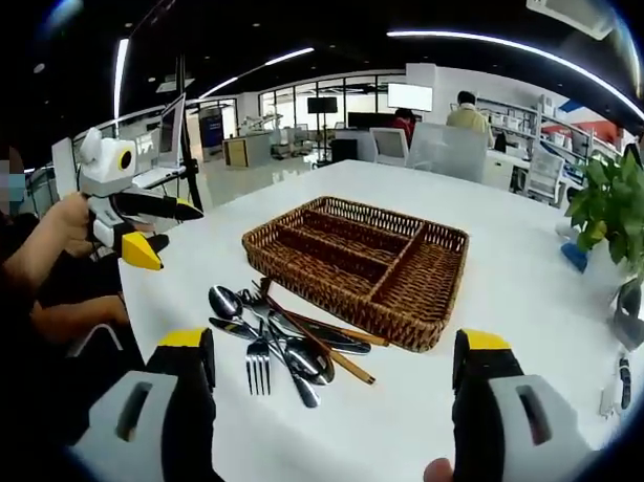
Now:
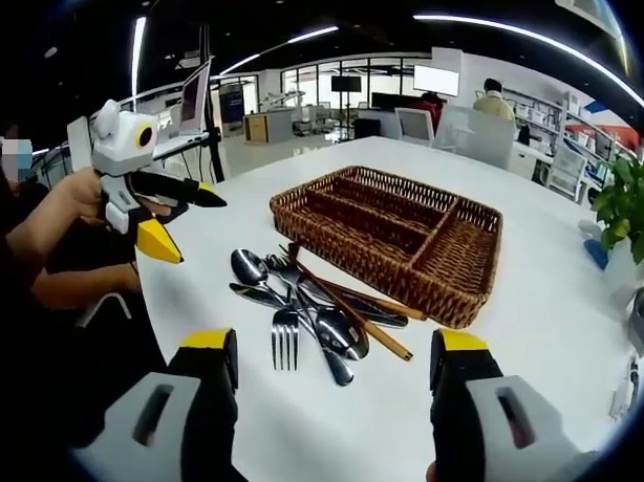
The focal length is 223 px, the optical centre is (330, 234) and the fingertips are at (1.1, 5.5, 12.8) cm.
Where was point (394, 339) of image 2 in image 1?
[357, 365]
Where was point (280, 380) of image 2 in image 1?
[256, 403]
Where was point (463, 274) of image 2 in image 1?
[427, 298]
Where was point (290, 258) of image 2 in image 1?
[261, 293]
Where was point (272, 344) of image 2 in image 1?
[247, 371]
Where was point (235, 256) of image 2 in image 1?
[212, 292]
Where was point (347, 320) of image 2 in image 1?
[314, 349]
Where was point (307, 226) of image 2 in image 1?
[276, 263]
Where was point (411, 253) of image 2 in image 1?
[372, 284]
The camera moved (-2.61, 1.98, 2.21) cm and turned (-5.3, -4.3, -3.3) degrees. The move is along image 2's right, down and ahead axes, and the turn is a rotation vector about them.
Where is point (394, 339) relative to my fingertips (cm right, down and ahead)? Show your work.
Match in image 1: (357, 365)
Lens distortion: too large to triangulate
Depth by eye ≈ 20.3 cm
Right of the camera ≈ 6.6 cm
Down from the camera ≈ 10.8 cm
From the fingertips = (right, down, depth) − fingertips = (6.6, 10.8, 20.3) − (1.1, 5.5, 12.8) = (5.5, 5.3, 7.5) cm
Between the fingers? no
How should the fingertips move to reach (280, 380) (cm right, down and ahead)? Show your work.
Match in image 1: (256, 403)
Lens distortion: too large to triangulate
Depth by eye ≈ 16.8 cm
Right of the camera ≈ -4.6 cm
Down from the camera ≈ 13.5 cm
From the fingertips = (right, down, depth) − fingertips = (-4.6, 13.5, 16.8) − (1.1, 5.5, 12.8) = (-5.7, 8.0, 4.0) cm
Between the fingers? no
